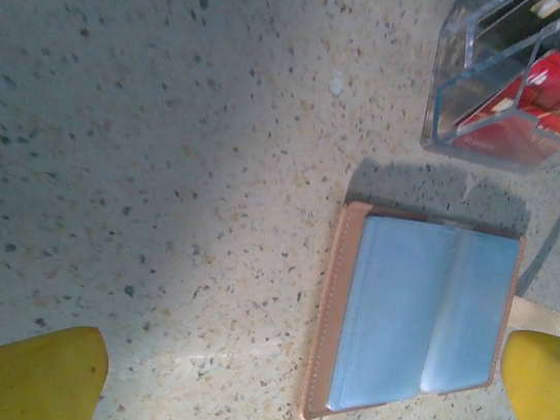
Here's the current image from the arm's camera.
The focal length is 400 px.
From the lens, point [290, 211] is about 17.2 centimetres away.
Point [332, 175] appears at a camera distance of 18.0 centimetres.
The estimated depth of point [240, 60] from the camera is 15.0 centimetres.
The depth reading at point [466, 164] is 22.5 centimetres.
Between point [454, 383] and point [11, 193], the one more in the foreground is point [11, 193].
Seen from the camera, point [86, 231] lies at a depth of 13.5 centimetres.
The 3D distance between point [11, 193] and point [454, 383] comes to 24.2 centimetres.
